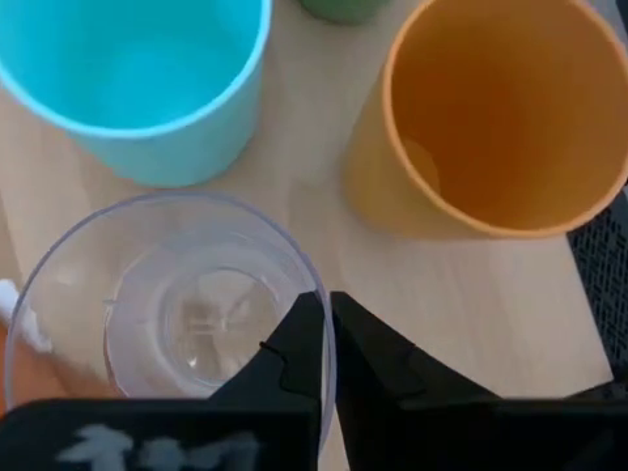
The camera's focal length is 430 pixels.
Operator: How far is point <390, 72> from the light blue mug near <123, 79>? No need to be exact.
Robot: 144 millimeters
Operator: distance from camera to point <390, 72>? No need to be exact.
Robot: 117 millimeters
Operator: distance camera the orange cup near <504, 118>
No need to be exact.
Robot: 169 millimeters
